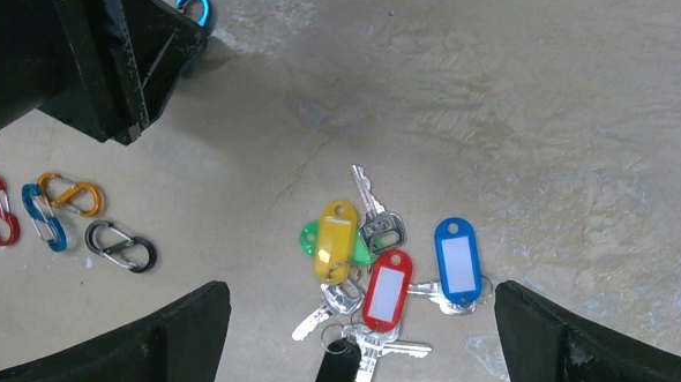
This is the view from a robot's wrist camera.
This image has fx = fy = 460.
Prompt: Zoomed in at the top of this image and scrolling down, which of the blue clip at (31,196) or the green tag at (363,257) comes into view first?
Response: The blue clip

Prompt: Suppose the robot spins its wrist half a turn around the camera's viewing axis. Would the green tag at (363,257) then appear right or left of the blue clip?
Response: Left

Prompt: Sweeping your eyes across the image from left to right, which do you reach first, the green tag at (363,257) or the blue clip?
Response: The blue clip

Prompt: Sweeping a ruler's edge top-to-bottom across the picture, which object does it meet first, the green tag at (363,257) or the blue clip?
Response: The blue clip

